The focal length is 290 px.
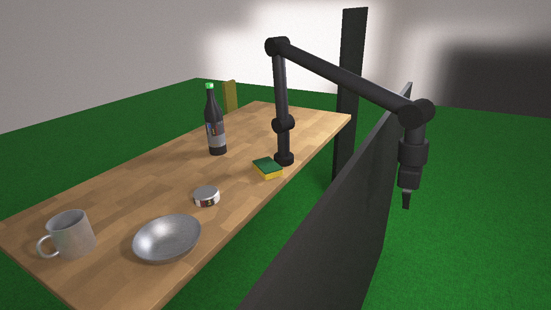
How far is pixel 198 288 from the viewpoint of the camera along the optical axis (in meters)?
1.724

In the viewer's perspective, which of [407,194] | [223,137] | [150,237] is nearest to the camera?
[407,194]

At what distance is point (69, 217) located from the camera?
0.789 meters

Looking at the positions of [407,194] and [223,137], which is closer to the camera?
[407,194]

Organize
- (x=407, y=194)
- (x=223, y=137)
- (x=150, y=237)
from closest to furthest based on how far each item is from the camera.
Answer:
(x=407, y=194)
(x=150, y=237)
(x=223, y=137)

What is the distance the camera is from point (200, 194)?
3.089ft

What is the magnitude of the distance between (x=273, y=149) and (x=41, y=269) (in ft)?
2.820

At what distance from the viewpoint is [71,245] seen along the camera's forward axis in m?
0.736

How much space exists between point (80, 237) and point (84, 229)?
19 mm

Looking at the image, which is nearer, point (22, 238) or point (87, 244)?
point (87, 244)

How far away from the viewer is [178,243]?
0.791 m

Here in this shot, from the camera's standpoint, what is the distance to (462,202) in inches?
93.13

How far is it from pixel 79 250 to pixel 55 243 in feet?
0.187

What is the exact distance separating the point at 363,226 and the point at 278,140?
1.450ft

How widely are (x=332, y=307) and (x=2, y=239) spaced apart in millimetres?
967

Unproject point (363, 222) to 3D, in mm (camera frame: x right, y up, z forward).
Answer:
(308, -239, 1031)

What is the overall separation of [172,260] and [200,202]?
253 millimetres

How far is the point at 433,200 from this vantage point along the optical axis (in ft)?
7.871

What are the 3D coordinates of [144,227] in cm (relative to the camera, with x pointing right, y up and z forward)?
(-34.9, -19.2, 78.0)

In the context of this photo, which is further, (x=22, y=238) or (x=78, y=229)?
(x=22, y=238)

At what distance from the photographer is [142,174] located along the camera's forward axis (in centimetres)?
113.5

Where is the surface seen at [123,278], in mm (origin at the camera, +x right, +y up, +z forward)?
(-361, -294, 698)

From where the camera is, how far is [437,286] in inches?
66.16
